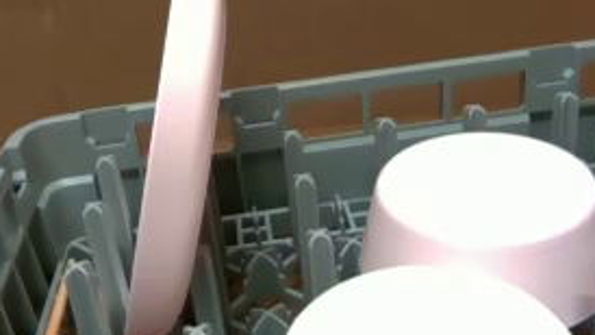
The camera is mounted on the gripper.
The distance between the lens and pixel (426, 177) is 33.4 centimeters.
The distance between the lens and pixel (57, 214) is 43.4 centimeters.
The distance between the lens and pixel (448, 281) is 26.3 centimeters.
